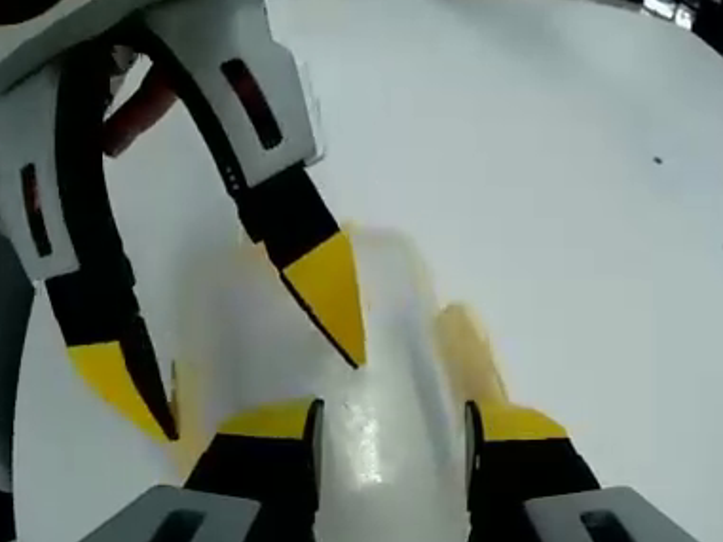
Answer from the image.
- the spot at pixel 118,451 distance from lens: 192 mm
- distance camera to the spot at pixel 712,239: 266 mm
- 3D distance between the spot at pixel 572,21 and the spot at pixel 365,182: 552 mm
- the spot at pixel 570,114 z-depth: 359 mm
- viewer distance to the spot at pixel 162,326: 238 mm
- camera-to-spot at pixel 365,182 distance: 303 mm
